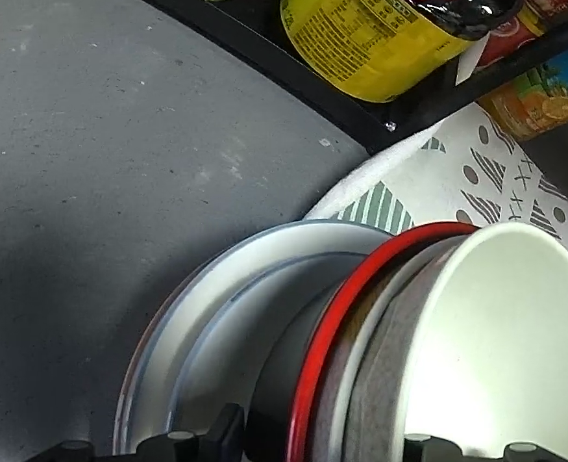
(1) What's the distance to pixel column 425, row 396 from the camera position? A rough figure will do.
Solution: It's roughly 17 centimetres from the lens.
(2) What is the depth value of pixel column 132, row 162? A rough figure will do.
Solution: Close to 22 centimetres.
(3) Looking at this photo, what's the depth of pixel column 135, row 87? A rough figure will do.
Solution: 23 centimetres from the camera.
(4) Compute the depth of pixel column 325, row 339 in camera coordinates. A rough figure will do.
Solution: Roughly 12 centimetres.
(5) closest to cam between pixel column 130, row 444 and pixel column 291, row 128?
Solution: The closer one is pixel column 130, row 444.
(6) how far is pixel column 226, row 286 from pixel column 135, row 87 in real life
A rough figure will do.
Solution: I'd say 12 centimetres.
